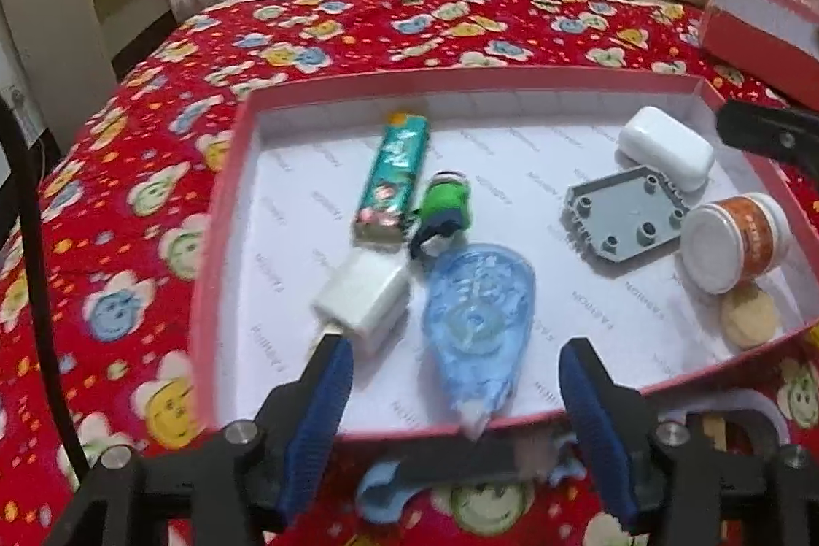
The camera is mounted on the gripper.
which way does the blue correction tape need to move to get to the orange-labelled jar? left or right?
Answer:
right
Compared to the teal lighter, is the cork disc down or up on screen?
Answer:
down
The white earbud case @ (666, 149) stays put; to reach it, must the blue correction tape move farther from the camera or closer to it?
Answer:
farther
